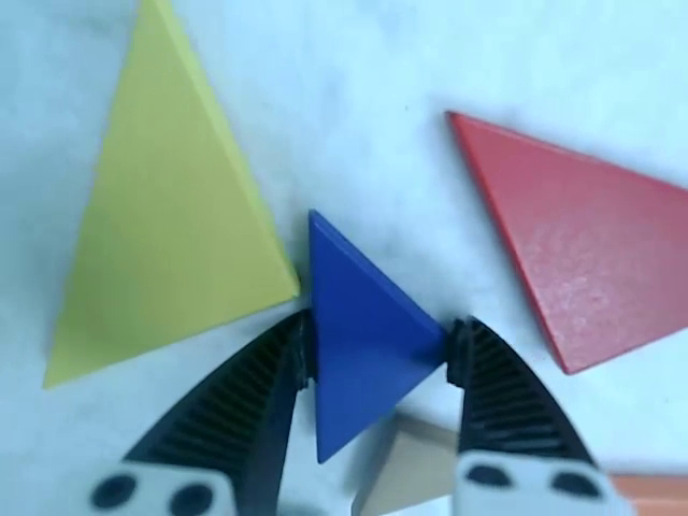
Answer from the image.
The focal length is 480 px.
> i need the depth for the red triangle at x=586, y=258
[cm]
10.5 cm
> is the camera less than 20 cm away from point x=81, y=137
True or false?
True
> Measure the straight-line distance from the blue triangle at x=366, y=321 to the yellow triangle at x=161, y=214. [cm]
5.1 cm
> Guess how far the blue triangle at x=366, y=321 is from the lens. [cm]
11.1 cm
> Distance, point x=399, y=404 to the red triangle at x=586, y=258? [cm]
5.9 cm
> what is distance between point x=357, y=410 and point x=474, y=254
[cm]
4.7 cm
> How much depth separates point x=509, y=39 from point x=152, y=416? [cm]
3.4 cm
